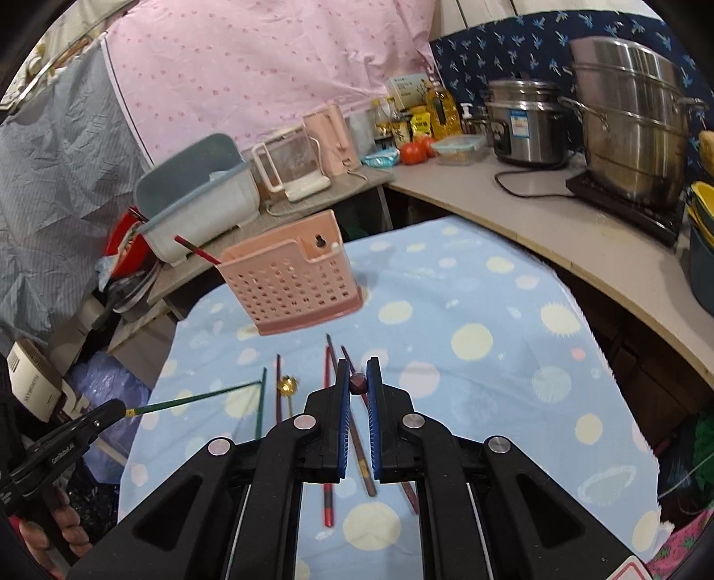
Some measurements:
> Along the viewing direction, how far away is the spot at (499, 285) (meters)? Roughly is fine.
0.37 m
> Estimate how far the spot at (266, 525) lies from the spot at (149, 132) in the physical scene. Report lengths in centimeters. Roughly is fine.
115 cm
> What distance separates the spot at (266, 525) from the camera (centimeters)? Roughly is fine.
4 cm
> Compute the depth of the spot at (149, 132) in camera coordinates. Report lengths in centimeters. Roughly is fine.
64 cm
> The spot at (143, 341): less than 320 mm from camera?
Nope
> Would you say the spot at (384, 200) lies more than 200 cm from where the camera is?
Nope
